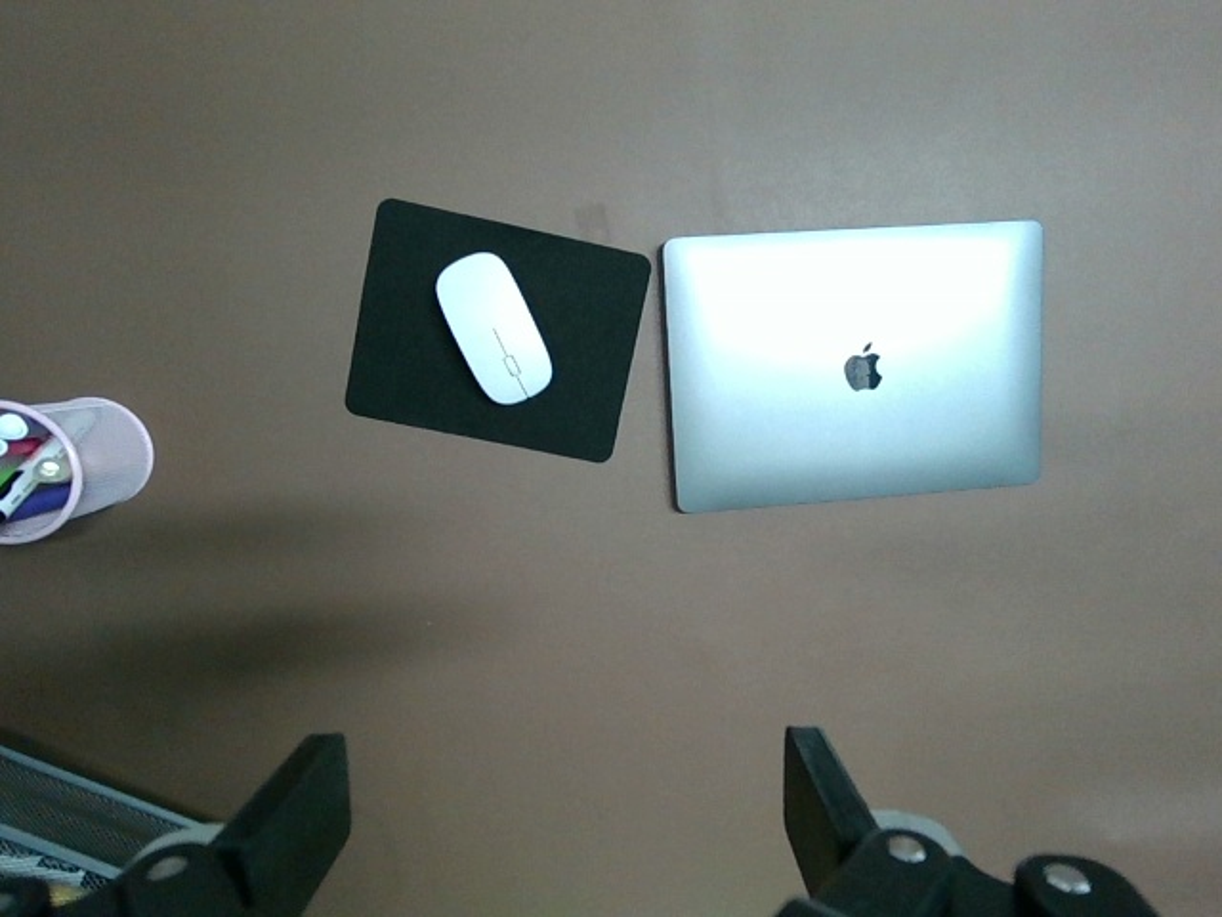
> Quick one: is the white mouse at column 497, row 329 under 100 mm wide?
1) No 2) Yes
2
> Roughly how long would you say the white mouse at column 497, row 329 is?
1) 217 mm 2) 58 mm 3) 112 mm
3
> What's the camera depth reading for the silver laptop at column 856, row 365?
1) 1222 mm 2) 577 mm
2
> How far is the white mouse at column 497, row 329 away from the silver laptop at column 856, row 365?
1) 493 mm 2) 278 mm
2
